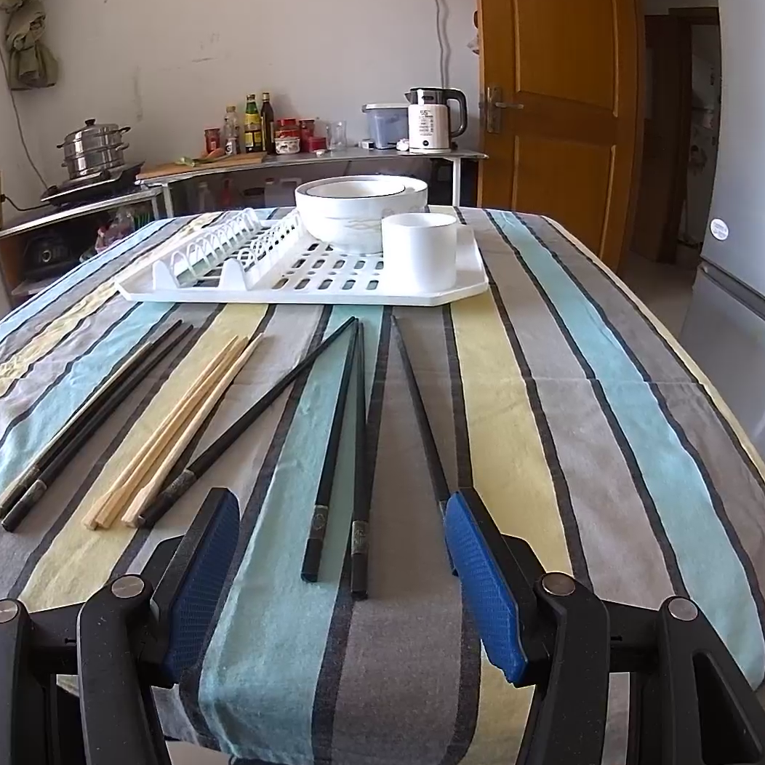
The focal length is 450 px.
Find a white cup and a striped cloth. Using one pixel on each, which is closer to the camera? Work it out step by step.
White cup: at (417, 240), depth ≈ 35.9 cm
Striped cloth: at (599, 447), depth ≈ 23.2 cm
Depths: 23.2 < 35.9
Closer to the camera: striped cloth
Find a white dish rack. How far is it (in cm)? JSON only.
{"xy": [280, 259], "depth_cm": 49.3}
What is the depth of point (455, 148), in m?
1.41
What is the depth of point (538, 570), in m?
0.08
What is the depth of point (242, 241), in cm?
57.1
